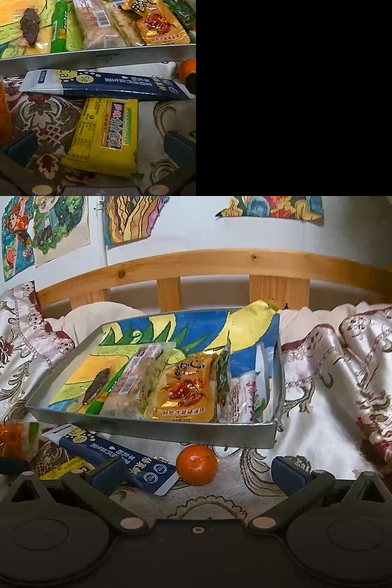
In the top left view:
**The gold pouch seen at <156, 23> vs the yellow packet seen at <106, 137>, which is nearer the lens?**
the yellow packet

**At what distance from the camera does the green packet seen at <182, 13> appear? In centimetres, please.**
23.8 centimetres

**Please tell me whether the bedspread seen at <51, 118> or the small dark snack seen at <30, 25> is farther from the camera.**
the small dark snack

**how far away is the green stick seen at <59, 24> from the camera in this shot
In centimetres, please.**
23.7 centimetres

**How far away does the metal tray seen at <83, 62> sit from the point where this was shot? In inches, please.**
8.2 inches

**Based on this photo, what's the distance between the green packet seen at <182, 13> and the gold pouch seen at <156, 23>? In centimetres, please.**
4.2 centimetres

